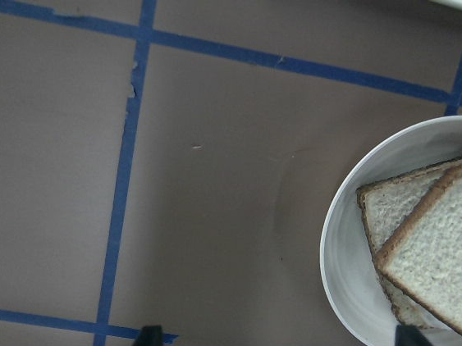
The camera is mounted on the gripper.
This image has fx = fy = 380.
Compared with the bread located at (445, 256), the jaws are further to the left in the image.
Vertical direction in the photo, the bread located at (445, 256) to the plate located at (432, 141): up.
To bring the plate located at (432, 141) to the horizontal middle of the image, push it to the left.
